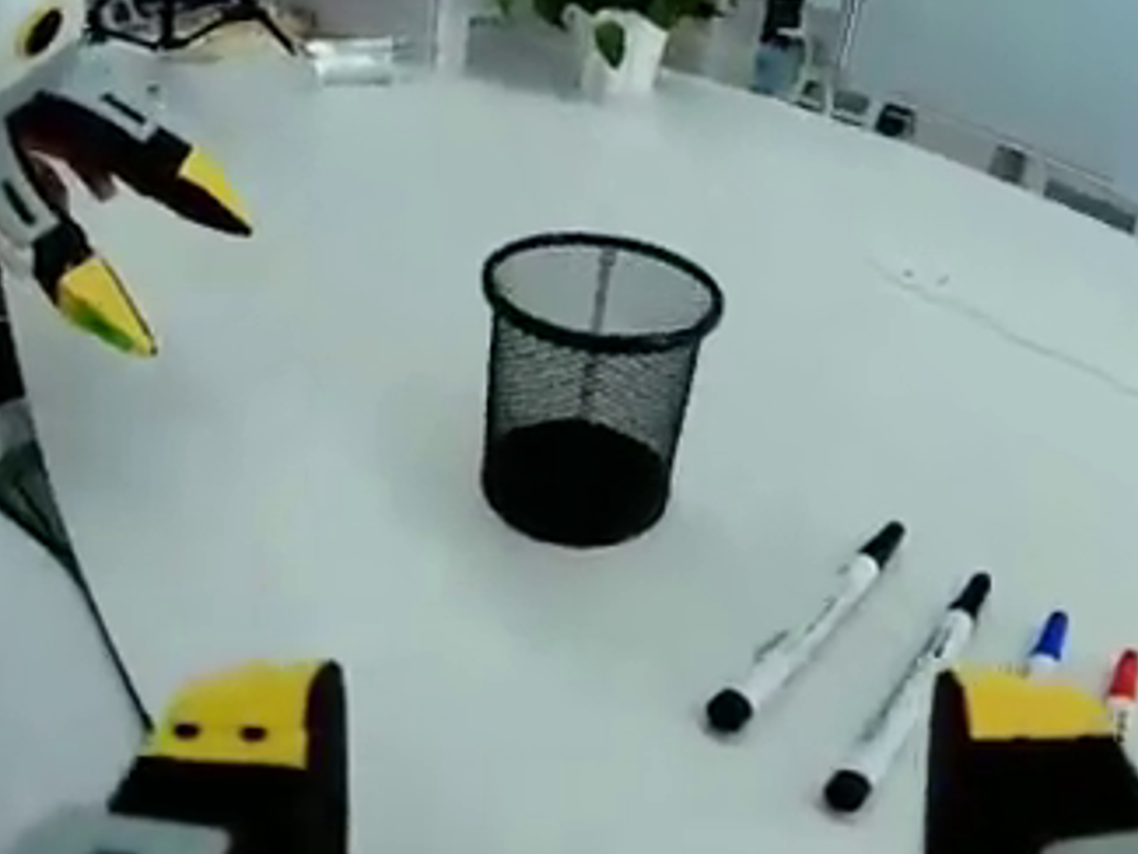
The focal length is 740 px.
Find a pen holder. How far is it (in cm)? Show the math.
Location: (646, 313)
Edge pixels: (604, 236), (604, 544)
Size in pixels = 544 - 236 = 308 px
Actual size ≈ 12.2 cm
Depth = focal length × actual size / size in pixels = 740 × 12.2 / 308 = 29.3 cm
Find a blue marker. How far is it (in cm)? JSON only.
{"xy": [1048, 645], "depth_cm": 23.5}
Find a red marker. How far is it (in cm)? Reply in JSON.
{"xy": [1125, 663], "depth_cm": 22.7}
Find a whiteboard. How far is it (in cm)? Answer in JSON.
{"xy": [1125, 22], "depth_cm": 101.4}
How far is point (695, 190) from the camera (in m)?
0.700
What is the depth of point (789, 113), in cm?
114.9
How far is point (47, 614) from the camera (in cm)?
16.8
